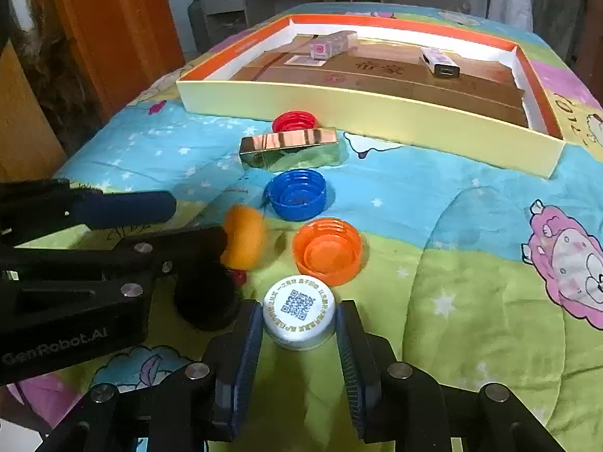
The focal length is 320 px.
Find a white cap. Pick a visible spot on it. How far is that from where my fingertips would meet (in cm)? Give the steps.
Where the fingertips would meet: at (304, 314), depth: about 12.9 cm
White cap: at (300, 312), depth: about 12.0 cm
Ahead = object depth - fingertip depth = 12.0 - 12.9 = -0.9 cm
Right of the fingertips: about -0.2 cm
Down from the fingertips: about -0.3 cm
Straight-line distance = sqrt(ahead^2 + right^2 + down^2) = sqrt((-0.9)^2 + (-0.2)^2 + (-0.3)^2) = 1.0 cm
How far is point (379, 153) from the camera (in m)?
0.194
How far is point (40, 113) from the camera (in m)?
0.223
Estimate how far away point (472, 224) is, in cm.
15.1
